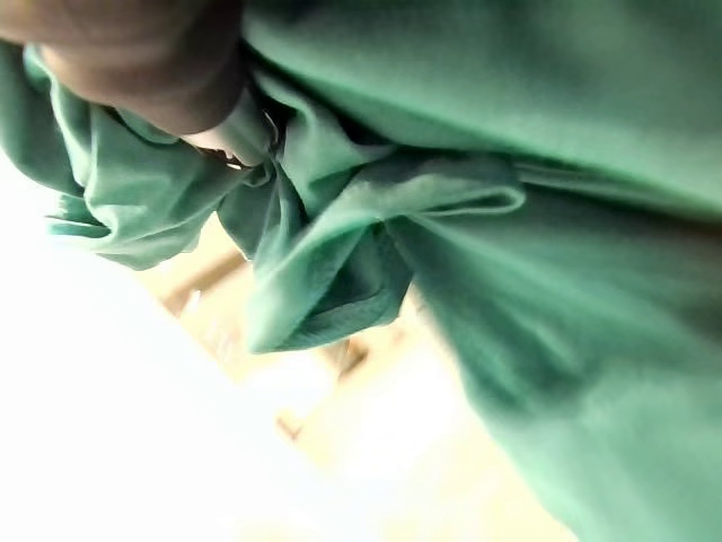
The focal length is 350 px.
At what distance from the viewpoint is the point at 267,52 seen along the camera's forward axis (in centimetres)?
6.9

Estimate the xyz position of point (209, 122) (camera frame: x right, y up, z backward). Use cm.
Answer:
(-2.8, 3.4, -7.4)

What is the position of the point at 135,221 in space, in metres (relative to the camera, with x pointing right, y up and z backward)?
(-0.068, 0.021, -0.118)

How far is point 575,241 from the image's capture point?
7.3cm

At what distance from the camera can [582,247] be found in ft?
0.240

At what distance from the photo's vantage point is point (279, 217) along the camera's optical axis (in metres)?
0.106

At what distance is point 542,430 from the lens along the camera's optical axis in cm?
10.4

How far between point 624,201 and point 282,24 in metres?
0.071

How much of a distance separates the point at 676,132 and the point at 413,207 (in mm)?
42

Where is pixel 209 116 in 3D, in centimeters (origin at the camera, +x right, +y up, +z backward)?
(-2.7, 3.4, -7.3)

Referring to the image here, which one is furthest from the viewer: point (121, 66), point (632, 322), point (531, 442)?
point (531, 442)

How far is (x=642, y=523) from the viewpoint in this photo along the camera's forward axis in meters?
0.098

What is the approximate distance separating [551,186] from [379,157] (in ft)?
0.115

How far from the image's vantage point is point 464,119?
0.064 metres

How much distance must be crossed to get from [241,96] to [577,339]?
0.095m

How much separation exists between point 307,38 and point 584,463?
0.128 meters

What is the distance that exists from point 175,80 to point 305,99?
2.5 centimetres

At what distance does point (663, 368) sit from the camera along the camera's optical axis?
0.086 metres

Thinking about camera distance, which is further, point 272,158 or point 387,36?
point 272,158

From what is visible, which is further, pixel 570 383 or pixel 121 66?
pixel 570 383

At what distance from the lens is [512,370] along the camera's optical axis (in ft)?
0.329

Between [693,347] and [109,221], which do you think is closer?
[693,347]

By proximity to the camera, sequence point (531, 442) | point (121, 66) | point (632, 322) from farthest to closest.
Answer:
point (531, 442), point (632, 322), point (121, 66)
